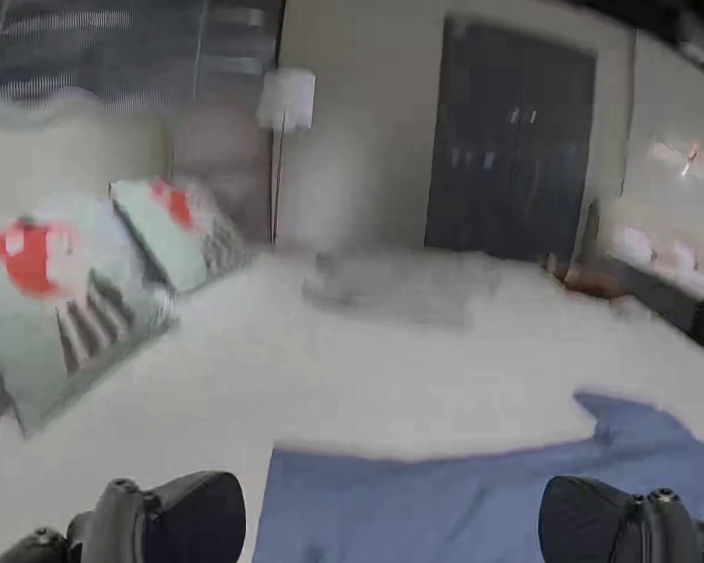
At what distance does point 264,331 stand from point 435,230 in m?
2.416

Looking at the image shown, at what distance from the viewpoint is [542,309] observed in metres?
0.838

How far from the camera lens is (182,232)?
0.894 m

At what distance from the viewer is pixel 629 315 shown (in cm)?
82.9

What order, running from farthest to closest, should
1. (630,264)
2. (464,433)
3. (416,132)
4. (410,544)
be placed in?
(416,132)
(630,264)
(464,433)
(410,544)

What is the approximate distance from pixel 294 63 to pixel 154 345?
280.4 cm

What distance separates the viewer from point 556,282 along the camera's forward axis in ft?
3.449

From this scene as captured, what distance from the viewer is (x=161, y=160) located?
127.4 centimetres

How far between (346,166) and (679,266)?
3.090 m

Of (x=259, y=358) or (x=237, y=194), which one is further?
(x=237, y=194)

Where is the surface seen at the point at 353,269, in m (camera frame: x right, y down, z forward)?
(0.003, -0.041, 1.098)

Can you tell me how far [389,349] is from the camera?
0.618m

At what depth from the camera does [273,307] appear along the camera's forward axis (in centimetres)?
80.0

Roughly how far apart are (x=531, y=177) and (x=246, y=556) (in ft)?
10.242

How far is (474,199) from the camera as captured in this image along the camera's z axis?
8.905ft

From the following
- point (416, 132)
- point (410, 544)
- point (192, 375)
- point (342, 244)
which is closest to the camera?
point (410, 544)

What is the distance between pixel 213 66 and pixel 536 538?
2360mm

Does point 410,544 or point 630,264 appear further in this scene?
point 630,264

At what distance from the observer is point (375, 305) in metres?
0.810

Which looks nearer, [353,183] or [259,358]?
[259,358]

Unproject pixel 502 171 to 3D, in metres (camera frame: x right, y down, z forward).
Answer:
(1.275, -0.998, 2.604)

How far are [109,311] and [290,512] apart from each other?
48.8 centimetres

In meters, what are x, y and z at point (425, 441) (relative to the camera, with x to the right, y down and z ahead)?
(0.093, 0.206, 0.385)
